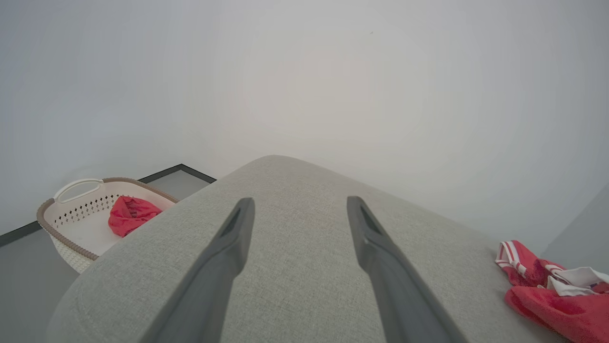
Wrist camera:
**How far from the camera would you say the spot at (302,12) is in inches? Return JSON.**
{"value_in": 27}

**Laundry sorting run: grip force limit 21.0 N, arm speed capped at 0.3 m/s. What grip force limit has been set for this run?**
The grip force limit is 21.0 N.

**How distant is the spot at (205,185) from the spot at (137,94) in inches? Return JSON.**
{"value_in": 17}

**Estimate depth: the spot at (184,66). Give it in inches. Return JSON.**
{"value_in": 34}

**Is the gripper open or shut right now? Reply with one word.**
Open

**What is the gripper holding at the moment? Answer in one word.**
Nothing

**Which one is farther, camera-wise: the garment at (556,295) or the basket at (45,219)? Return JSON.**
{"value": "basket"}

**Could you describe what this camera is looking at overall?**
Two gripper fingers reach out over a plain grey surface with a pale wall behind it. A white laundry basket with a brown rim and a red cloth inside sits to the left. More red and white fabric lies in a pile at the right edge.

